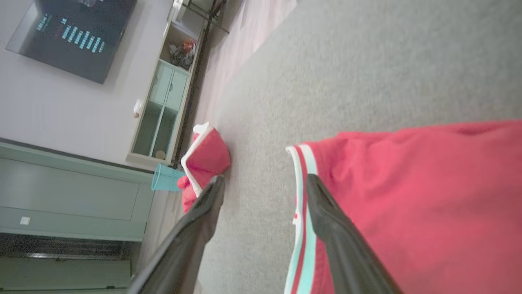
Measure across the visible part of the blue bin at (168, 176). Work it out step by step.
Real size ≈ 21.2 cm
Opposite edges: (165, 190), (170, 168)
Size in pixels = √((170 - 165)² + (190 - 168)²) = 23 px
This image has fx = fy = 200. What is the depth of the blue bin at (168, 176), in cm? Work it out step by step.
Depth = focal length × real size / size in pixels = 200 × 21.2 / 23 = 184.3 cm
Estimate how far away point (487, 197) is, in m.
0.08
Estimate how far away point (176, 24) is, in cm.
220.3
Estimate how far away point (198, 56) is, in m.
2.39
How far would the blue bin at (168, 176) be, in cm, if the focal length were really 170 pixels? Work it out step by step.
Depth = focal length × real size / size in pixels = 170 × 21.2 / 23 = 156.7 cm
